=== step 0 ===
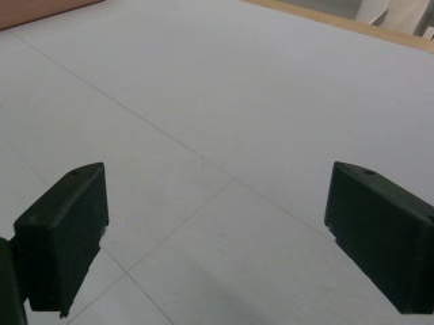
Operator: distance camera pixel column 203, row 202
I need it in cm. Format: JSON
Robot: {"result_cm": 19.0}
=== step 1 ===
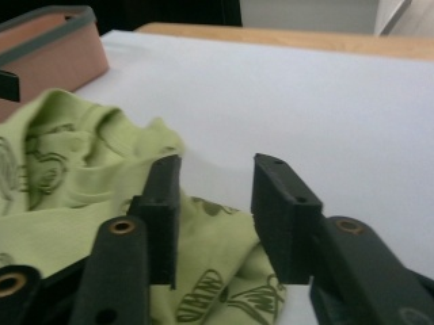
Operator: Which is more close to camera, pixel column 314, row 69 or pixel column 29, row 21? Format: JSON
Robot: {"result": "pixel column 314, row 69"}
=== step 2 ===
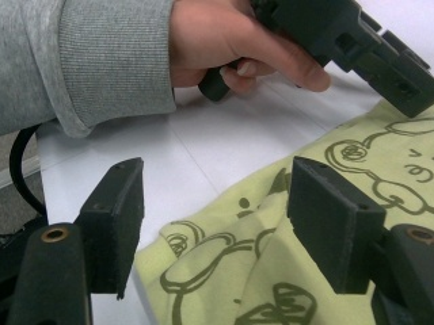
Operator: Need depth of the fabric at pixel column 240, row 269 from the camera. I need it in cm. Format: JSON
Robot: {"result_cm": 13.3}
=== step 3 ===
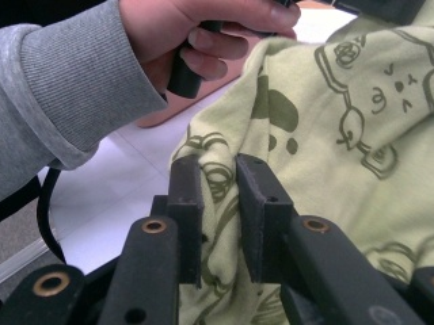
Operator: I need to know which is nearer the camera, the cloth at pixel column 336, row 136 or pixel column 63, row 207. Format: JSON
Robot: {"result": "cloth at pixel column 336, row 136"}
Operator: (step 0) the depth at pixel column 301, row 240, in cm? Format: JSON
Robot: {"result_cm": 17.5}
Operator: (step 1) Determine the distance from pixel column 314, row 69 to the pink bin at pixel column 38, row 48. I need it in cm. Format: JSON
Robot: {"result_cm": 33.4}
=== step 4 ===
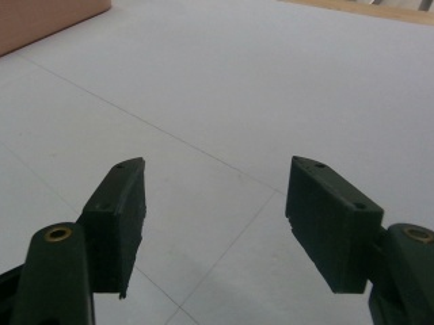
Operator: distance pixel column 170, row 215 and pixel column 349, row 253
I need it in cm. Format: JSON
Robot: {"result_cm": 12.6}
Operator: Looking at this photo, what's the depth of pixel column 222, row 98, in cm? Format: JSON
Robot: {"result_cm": 26.9}
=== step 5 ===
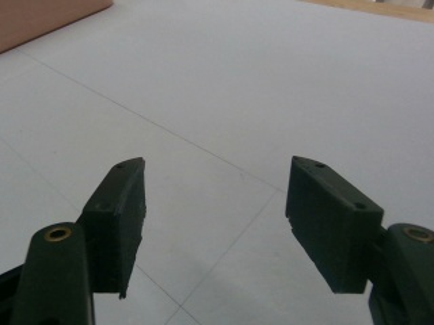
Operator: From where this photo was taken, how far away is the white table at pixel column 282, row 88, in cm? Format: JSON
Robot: {"result_cm": 27.3}
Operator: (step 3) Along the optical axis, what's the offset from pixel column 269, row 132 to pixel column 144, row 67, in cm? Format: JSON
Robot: {"result_cm": 6.2}
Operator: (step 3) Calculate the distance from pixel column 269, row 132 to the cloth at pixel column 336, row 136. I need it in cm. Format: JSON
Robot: {"result_cm": 3.6}
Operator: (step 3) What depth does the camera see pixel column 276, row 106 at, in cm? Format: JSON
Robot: {"result_cm": 14.2}
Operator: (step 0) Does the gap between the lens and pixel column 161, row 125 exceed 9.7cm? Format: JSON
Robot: {"result": true}
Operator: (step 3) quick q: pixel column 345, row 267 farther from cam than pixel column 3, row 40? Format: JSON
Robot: {"result": false}
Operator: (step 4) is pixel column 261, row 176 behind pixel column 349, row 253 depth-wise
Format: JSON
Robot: {"result": true}
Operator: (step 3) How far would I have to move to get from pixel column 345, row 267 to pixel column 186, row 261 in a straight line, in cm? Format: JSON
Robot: {"result_cm": 3.8}
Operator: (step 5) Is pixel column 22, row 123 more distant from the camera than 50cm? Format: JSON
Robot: {"result": false}
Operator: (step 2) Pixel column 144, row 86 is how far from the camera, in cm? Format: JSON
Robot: {"result_cm": 19.0}
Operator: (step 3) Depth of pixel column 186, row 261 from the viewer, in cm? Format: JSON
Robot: {"result_cm": 7.7}
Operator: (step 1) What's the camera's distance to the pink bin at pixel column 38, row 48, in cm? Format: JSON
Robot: {"result_cm": 34.9}
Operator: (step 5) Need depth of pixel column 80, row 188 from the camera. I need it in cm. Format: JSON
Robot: {"result_cm": 19.8}
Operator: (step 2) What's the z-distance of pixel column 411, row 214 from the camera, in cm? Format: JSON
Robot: {"result_cm": 14.4}
